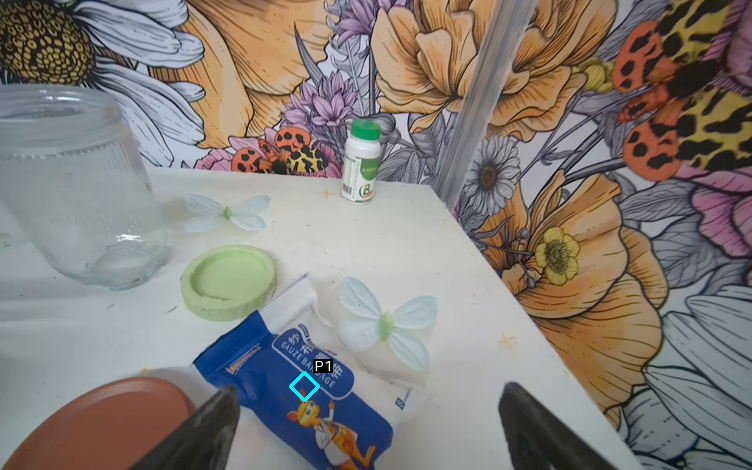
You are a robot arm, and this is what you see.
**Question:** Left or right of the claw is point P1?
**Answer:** left

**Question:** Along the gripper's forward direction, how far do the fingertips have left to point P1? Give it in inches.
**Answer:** 1.9

